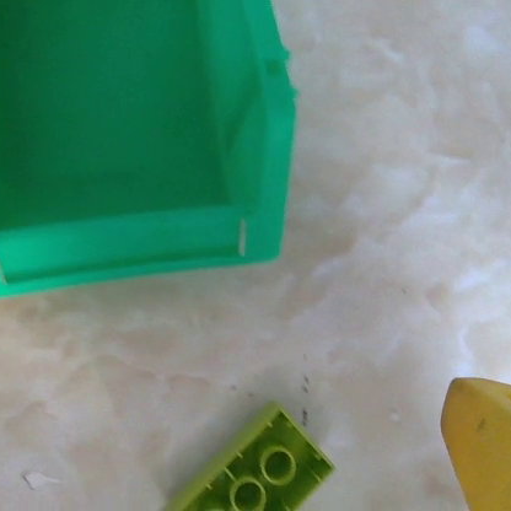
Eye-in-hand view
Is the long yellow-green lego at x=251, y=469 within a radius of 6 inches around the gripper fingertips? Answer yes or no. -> Yes
